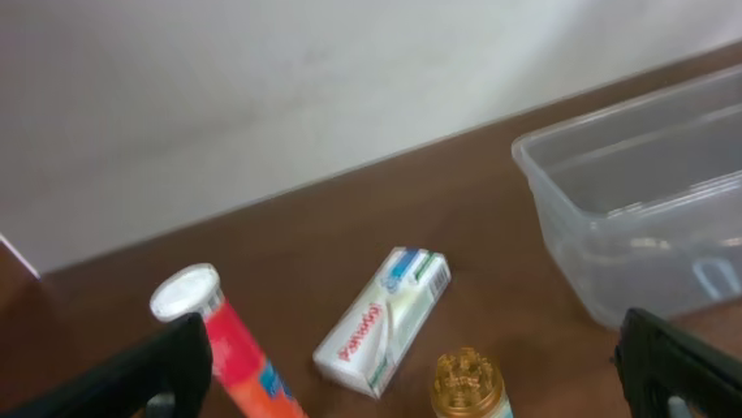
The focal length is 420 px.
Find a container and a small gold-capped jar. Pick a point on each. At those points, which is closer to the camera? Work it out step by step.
Container: pixel (681, 179), depth ~ 36.1 cm
Small gold-capped jar: pixel (466, 390), depth ~ 21.1 cm
Compare the depths: 21.1 < 36.1
Answer: small gold-capped jar
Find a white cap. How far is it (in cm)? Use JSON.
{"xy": [184, 294], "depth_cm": 18.8}
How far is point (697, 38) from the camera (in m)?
0.622
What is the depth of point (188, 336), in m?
0.086
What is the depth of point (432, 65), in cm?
58.0
